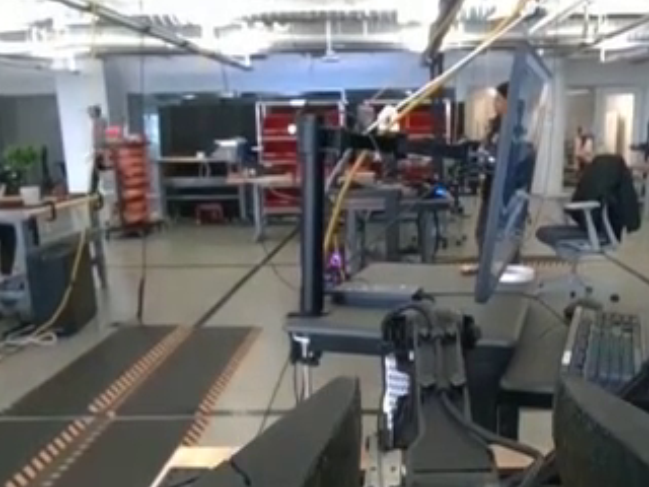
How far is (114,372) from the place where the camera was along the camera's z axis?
3985mm

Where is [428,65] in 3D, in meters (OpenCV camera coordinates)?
(0.963, -1.606, 6.025)

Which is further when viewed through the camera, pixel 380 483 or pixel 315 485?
pixel 380 483

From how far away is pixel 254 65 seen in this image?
6.289m

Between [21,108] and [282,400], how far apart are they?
4.140 meters

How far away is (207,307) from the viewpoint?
5.251 metres

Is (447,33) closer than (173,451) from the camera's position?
No

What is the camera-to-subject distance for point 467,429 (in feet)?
1.597

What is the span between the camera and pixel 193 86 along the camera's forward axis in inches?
250.38

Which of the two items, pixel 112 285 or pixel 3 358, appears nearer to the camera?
pixel 3 358

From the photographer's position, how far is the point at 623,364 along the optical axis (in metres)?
1.127

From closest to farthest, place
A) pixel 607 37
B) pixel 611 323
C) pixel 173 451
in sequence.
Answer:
pixel 611 323 < pixel 173 451 < pixel 607 37

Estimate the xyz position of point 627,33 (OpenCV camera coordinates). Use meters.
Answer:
(2.617, -1.814, 5.521)

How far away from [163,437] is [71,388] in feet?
3.061

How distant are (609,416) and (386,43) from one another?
6.226 metres

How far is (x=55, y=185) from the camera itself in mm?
5889

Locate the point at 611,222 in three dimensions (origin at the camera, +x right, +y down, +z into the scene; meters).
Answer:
(2.136, -0.162, 4.699)

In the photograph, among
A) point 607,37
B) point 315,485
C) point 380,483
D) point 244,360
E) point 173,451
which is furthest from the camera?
point 607,37

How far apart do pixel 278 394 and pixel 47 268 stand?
7.628ft

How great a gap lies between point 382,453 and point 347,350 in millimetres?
293

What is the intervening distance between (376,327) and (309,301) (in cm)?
16.2

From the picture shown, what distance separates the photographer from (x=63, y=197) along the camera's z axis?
218.31 inches

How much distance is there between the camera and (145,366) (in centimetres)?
404.0
